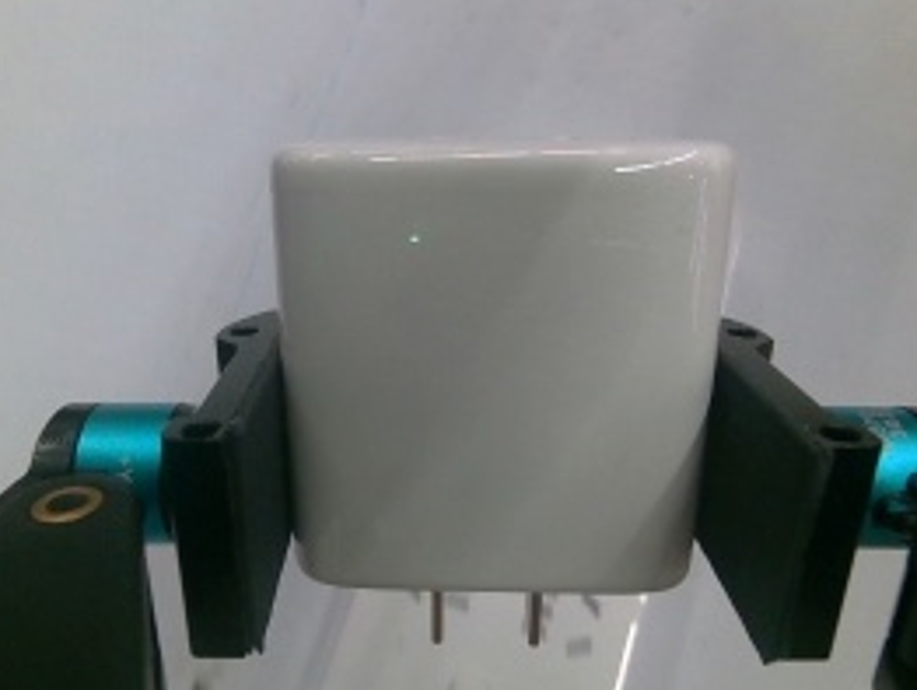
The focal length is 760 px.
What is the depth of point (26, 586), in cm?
6.0
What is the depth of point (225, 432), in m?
0.073
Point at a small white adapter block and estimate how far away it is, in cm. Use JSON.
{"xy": [502, 274], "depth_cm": 8.1}
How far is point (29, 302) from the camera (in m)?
0.293
